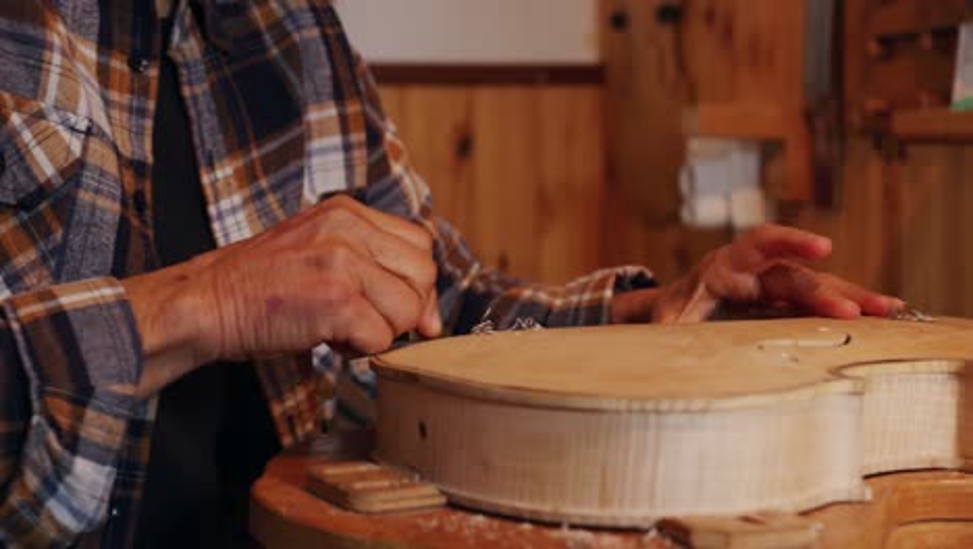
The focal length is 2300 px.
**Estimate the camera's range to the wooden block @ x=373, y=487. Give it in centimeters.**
Approx. 142.6 cm.

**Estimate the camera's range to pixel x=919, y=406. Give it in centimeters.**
Approx. 153.2 cm.

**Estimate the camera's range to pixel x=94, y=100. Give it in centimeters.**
Approx. 180.9 cm.

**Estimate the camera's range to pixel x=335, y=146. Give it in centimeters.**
Approx. 203.0 cm.

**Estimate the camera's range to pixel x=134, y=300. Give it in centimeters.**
Approx. 155.7 cm.

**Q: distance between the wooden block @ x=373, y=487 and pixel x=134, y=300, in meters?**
Approx. 0.243 m.

